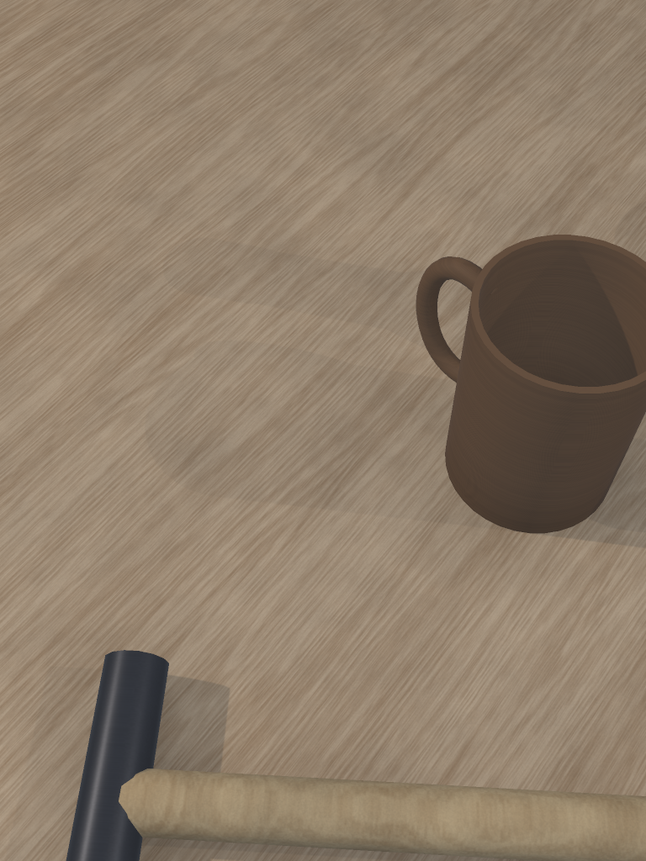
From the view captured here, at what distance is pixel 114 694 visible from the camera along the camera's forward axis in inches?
14.58

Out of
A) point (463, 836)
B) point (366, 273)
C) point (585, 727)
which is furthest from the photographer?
point (366, 273)

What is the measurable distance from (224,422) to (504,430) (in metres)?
0.154

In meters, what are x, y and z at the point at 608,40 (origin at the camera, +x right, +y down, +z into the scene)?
(0.194, -0.265, 0.638)

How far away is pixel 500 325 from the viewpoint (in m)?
0.422

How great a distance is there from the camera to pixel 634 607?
0.414m

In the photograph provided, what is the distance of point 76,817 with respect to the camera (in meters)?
0.350

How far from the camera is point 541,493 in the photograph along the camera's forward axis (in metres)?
0.404

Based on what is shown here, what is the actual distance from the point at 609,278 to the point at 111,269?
277mm

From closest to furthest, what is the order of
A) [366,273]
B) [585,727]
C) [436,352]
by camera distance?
[585,727] < [436,352] < [366,273]

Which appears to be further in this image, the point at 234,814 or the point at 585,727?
the point at 585,727

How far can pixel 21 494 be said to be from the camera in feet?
1.480

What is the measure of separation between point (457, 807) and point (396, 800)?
0.073ft

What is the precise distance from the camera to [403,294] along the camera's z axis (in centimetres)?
51.6

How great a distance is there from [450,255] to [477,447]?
16.7cm

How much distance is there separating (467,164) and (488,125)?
0.128 ft

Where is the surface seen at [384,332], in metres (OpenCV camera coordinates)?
(0.033, -0.052, 0.502)

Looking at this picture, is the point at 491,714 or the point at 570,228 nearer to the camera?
the point at 491,714

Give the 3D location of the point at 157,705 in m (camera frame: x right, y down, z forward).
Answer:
(-0.066, 0.110, 0.376)

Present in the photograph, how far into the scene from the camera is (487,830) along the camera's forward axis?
34.2cm

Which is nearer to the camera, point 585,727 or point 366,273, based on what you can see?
point 585,727

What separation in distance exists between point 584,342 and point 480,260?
0.118 metres

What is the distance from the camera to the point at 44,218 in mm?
554
